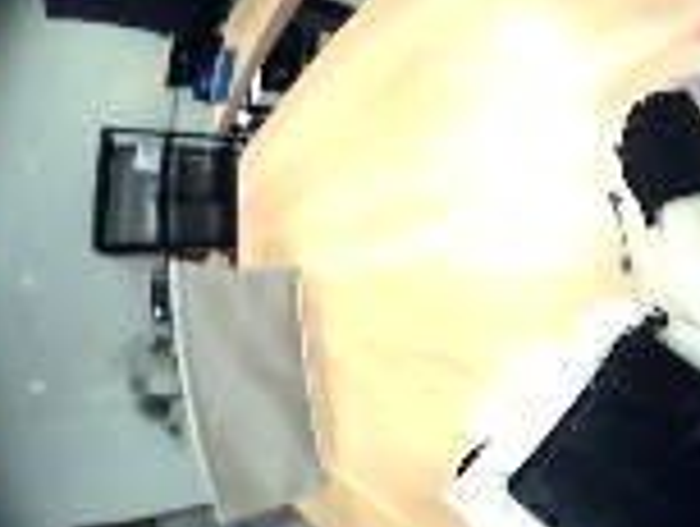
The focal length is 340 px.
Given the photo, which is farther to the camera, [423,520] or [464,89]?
[423,520]

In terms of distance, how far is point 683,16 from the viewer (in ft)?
0.27

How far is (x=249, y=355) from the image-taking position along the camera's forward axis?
1.413 ft

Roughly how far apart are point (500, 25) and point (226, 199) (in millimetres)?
2854

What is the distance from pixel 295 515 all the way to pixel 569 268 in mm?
3454

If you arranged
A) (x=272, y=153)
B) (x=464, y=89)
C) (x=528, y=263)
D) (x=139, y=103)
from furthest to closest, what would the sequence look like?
(x=139, y=103) → (x=272, y=153) → (x=464, y=89) → (x=528, y=263)

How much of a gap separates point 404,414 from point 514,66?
0.28 m

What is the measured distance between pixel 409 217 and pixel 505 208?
0.09 meters

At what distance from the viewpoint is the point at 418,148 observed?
255 mm

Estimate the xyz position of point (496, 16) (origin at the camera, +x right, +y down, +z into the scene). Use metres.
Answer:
(0.087, -0.164, 0.179)

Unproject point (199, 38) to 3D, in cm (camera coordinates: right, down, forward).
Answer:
(-108.5, -142.8, 200.2)

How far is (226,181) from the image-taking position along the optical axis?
2780 millimetres

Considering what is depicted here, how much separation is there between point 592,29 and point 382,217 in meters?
0.22

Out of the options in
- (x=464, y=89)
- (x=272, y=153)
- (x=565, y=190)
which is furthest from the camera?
(x=272, y=153)

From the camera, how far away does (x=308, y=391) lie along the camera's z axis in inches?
18.36

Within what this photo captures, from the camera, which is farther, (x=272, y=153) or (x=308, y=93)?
(x=272, y=153)

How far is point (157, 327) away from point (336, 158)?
258.0cm

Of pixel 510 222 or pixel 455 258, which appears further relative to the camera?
pixel 455 258

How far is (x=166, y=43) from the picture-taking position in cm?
263.4

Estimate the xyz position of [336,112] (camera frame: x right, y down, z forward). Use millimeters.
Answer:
(-21, -169, 377)

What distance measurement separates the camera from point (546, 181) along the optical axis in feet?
0.53

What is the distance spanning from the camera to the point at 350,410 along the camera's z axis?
0.38 metres

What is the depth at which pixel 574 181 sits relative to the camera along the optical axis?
5.79 inches
